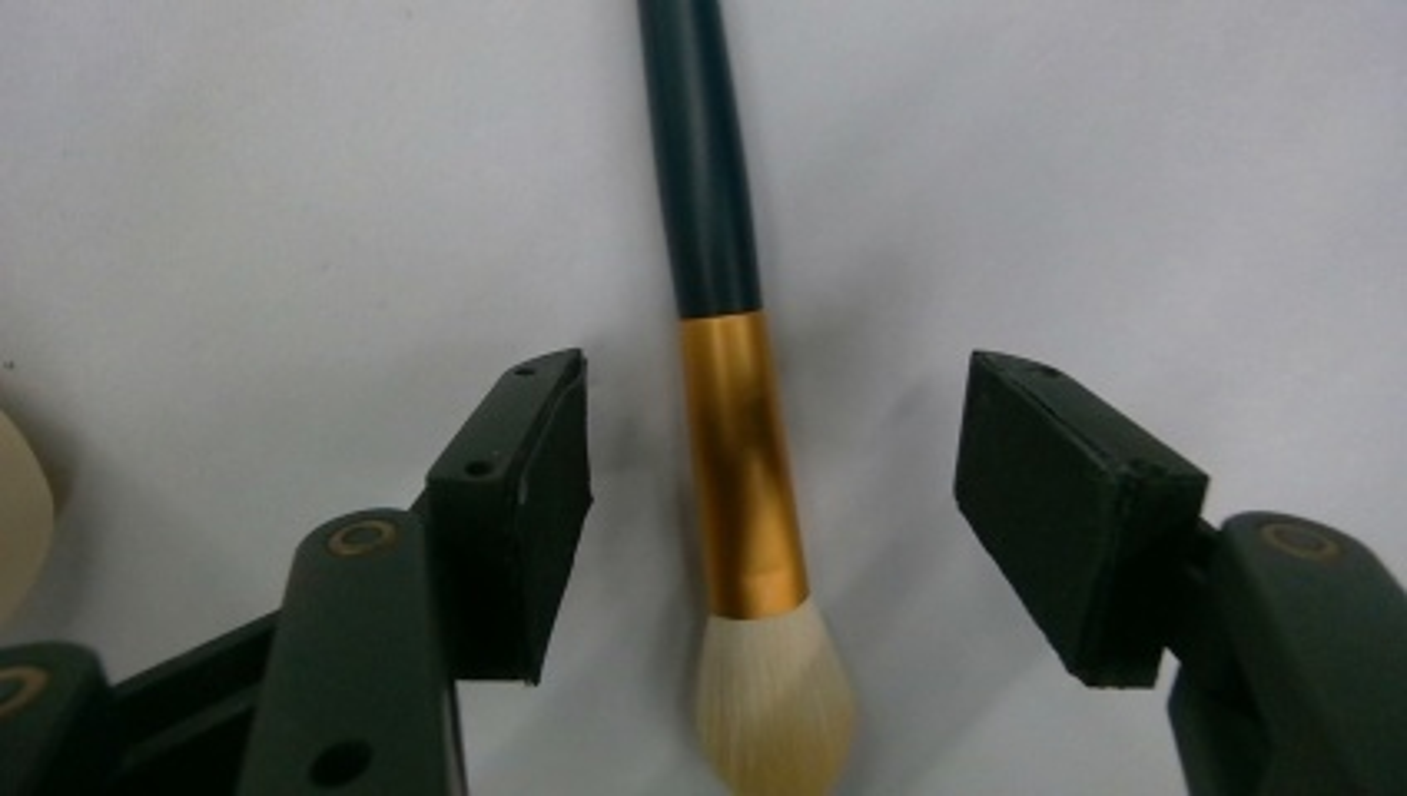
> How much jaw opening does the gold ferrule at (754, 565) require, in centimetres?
1.3 centimeters
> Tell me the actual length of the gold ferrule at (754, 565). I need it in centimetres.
4.5 centimeters
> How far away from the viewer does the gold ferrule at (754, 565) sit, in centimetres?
10.8 centimeters
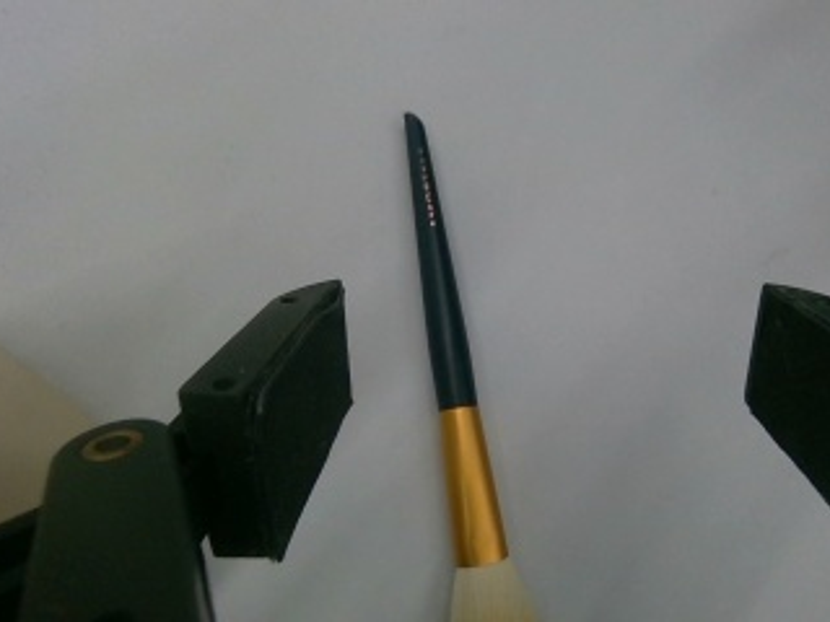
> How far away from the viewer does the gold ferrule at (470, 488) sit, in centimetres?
16.8 centimeters
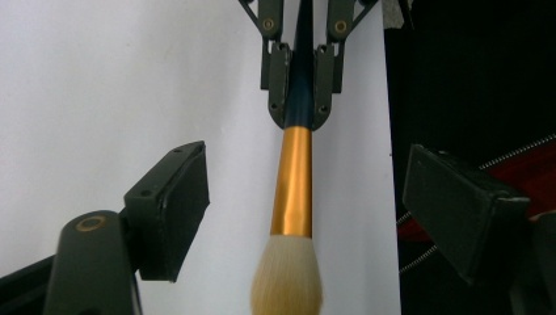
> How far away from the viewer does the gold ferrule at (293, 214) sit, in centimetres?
10.9 centimeters
